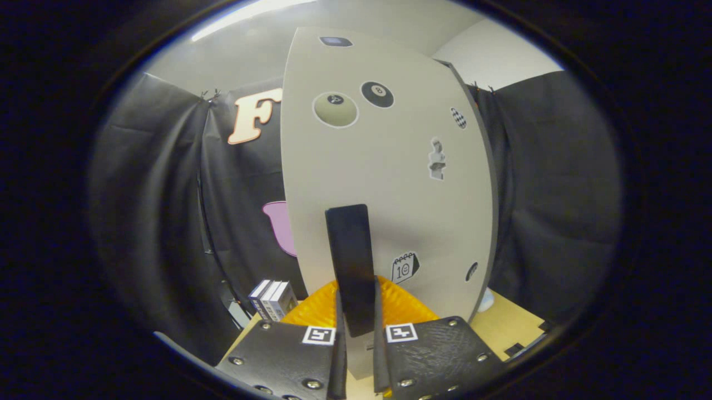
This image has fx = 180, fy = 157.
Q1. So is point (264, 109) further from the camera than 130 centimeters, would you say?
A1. No

